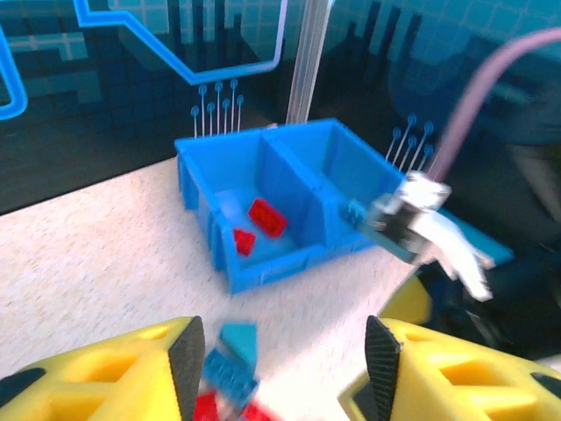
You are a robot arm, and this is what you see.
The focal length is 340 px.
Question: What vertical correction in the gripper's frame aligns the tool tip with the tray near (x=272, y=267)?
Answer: 18.9cm down

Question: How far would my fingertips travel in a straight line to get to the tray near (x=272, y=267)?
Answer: about 34.1cm

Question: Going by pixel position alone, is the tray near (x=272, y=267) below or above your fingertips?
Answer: above

